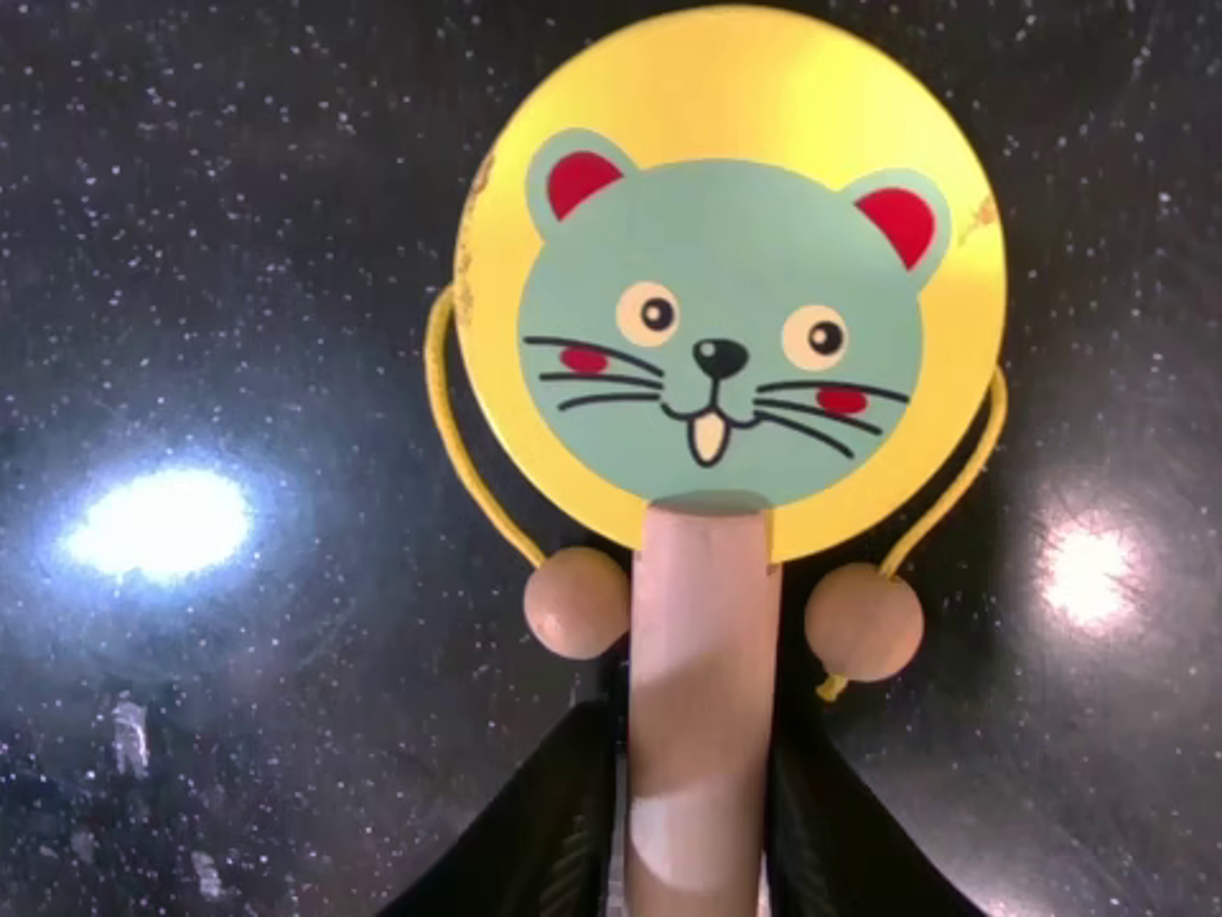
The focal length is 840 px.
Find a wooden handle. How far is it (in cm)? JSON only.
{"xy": [706, 574], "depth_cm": 7.7}
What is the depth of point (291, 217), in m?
0.09
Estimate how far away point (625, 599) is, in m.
0.09
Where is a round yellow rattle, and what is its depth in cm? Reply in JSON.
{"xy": [721, 301], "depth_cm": 7.3}
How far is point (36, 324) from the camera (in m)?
0.10
